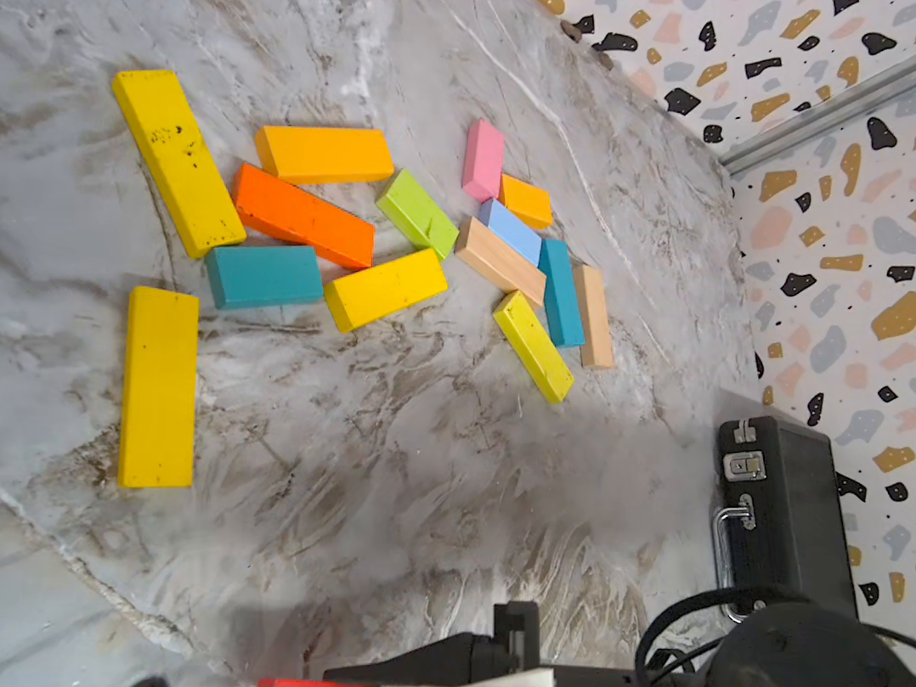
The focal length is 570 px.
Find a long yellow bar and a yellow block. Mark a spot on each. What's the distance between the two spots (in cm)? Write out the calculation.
Long yellow bar: at (523, 329), depth ≈ 45.1 cm
Yellow block: at (149, 92), depth ≈ 29.5 cm
Difference across the image ≈ 23.6 cm
Depth difference = 45.1 - 29.5 = 15.6 cm
Distance = √(difference across the image² + depth difference²) = √(23.6² + 15.6²) = 28.3 cm
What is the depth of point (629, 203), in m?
0.627
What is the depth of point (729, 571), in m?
0.612
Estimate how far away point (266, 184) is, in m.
0.329
